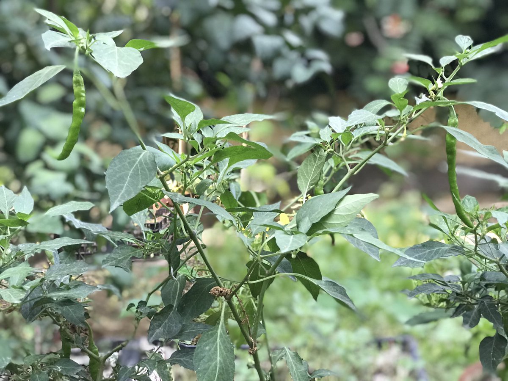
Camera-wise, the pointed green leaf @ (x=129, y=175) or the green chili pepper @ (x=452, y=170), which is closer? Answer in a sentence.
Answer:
The pointed green leaf is in front.
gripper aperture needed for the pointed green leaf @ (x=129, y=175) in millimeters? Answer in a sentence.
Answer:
I'd put it at 32 millimeters.
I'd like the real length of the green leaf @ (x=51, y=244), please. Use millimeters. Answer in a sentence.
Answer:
I'd say 66 millimeters.
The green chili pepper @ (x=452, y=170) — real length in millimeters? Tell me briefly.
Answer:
Best guess, 112 millimeters.
